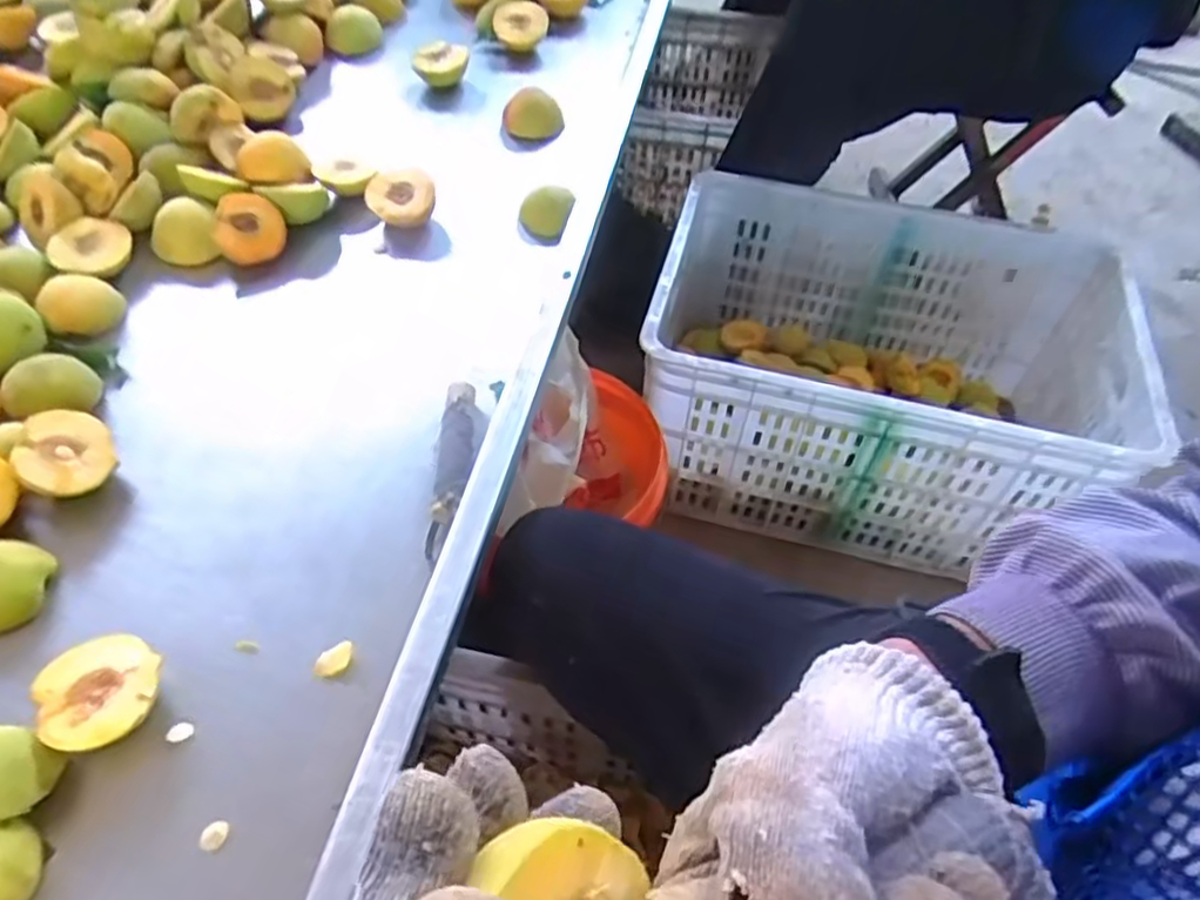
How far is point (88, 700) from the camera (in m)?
0.400
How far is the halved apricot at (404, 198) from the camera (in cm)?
68.7
